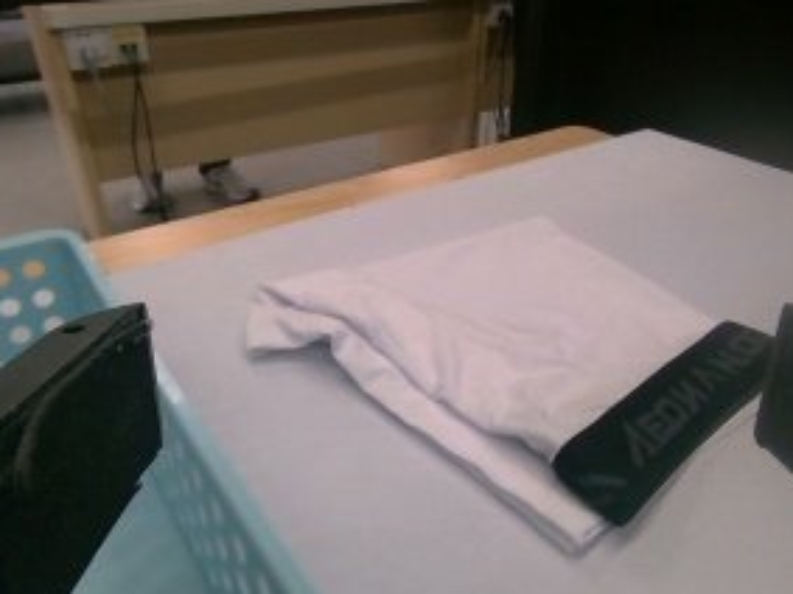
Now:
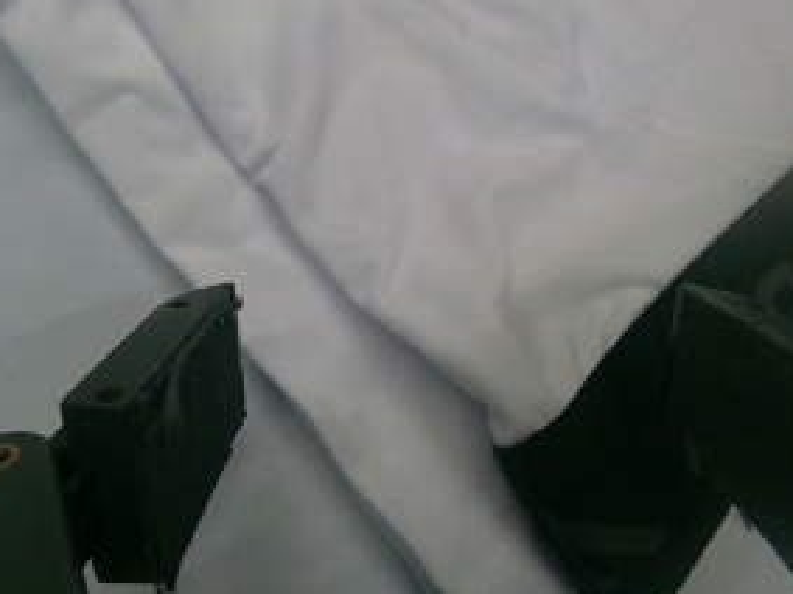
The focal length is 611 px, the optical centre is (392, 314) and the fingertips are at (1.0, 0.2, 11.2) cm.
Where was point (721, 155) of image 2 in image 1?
[629, 366]
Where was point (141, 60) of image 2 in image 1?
[385, 363]
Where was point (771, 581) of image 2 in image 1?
[702, 523]
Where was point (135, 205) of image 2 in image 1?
[392, 408]
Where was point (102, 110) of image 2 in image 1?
[374, 380]
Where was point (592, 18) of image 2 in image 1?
[563, 329]
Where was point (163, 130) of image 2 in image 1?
[396, 385]
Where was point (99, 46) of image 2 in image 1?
[370, 359]
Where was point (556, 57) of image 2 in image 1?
[549, 343]
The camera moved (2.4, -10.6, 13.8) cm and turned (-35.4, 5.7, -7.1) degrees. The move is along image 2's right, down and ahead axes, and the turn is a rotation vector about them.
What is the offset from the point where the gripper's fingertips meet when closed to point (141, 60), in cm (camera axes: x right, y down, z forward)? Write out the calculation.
Same point in image 1: (385, 363)
Lens distortion: small
Corrected for the turn = (385, 363) rotated by (35.4, -5.7, 7.1) degrees = (336, -57)
Parallax in x = 336 - 141 = 195 px
Pixels from centre = 336 - 392 = -56 px
Depth = (focal length * move right - pixels from centre * move ahead) / parallax = (611 * 2.4 - (-56) * 13.8) / 195 = (1466.4 - (-772.8)) / 195 = 2239.2 / 195 = 11.5 cm
Right of the camera = (x - centre x) * depth / focal length = (141 - 392) * 11.5 / 611 = -4.7 cm
Down from the camera = (y - centre y) * depth / focal length = (60 - 314) * 11.5 / 611 = -4.8 cm
Offset = (right, down, depth) - fingertips = (-4.7, -4.8, 11.5) - (1.0, 0.2, 11.2) = (-5.7, -5.0, 0.3) cm
Between the fingers? no
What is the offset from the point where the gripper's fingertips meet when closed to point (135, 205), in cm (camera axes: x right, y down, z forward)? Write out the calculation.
Same point in image 1: (392, 408)
Lens distortion: small
Corrected for the turn = (392, 408) rotated by (35.4, -5.7, 7.1) degrees = (339, 2)
Parallax in x = 339 - 135 = 204 px
Pixels from centre = 339 - 392 = -53 px
Depth = (focal length * move right - pixels from centre * move ahead) / parallax = (611 * 2.4 - (-53) * 13.8) / 204 = (1466.4 - (-731.4)) / 204 = 2197.8 / 204 = 10.8 cm
Right of the camera = (x - centre x) * depth / focal length = (135 - 392) * 10.8 / 611 = -4.5 cm
Down from the camera = (y - centre y) * depth / focal length = (205 - 314) * 10.8 / 611 = -1.9 cm
Offset = (right, down, depth) - fingertips = (-4.5, -1.9, 10.8) - (1.0, 0.2, 11.2) = (-5.5, -2.1, -0.4) cm
Between the fingers? no
